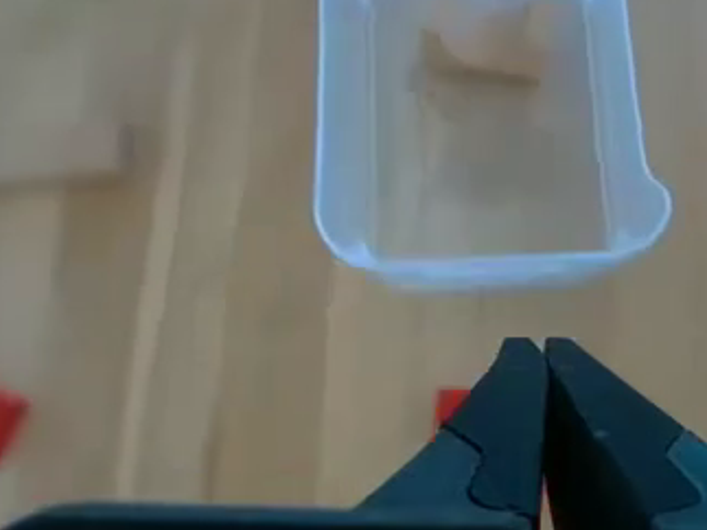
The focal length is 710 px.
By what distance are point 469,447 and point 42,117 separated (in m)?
0.396

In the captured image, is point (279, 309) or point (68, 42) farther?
point (68, 42)

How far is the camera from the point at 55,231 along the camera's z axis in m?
0.391

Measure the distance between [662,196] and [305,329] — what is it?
178 mm

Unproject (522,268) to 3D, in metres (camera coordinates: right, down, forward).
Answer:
(0.066, 0.001, 0.269)

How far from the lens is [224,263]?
0.370 meters

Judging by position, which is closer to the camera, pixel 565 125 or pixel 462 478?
pixel 462 478

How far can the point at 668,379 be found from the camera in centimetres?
31.5

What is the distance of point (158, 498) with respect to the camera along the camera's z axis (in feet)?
1.131

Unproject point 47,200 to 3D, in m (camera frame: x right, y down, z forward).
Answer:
(-0.155, -0.034, 0.396)

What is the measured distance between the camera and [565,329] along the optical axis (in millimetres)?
330

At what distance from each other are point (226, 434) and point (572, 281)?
179 mm

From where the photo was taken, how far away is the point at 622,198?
0.329 m

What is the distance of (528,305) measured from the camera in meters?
0.336

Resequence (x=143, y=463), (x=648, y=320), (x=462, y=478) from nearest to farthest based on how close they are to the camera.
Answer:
(x=462, y=478) < (x=648, y=320) < (x=143, y=463)

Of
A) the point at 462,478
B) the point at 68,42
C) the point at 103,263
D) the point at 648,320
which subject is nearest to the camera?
the point at 462,478

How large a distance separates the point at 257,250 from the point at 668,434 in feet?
1.022

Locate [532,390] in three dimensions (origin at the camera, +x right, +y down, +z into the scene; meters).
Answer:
(0.021, 0.015, 0.082)

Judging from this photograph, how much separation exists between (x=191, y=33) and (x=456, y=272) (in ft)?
0.735

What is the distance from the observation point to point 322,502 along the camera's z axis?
0.331 metres

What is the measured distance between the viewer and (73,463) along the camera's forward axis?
1.169 ft

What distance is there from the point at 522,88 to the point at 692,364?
0.166m

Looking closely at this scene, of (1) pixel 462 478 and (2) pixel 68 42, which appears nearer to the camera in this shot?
(1) pixel 462 478
